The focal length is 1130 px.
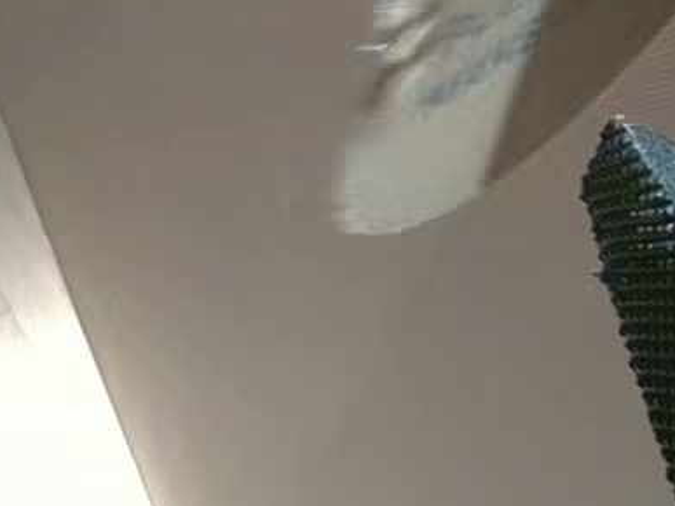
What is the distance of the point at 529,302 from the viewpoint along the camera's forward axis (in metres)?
0.333

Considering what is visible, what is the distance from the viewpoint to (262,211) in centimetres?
51.2

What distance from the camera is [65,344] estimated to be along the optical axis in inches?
43.22

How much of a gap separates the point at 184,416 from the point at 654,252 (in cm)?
70.2

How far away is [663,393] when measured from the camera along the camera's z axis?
0.389 ft

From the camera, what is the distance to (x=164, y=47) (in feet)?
1.888

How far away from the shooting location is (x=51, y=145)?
0.971 m

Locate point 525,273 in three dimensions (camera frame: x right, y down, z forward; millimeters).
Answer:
(48, 5, 328)

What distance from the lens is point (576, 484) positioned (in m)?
0.341

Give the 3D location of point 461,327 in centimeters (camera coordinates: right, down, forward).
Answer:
(3.6, 2.3, 37.3)

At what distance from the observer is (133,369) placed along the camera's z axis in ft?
3.008

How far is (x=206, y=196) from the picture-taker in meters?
0.586

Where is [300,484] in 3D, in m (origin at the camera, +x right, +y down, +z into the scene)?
(-0.022, 0.116, 0.587)
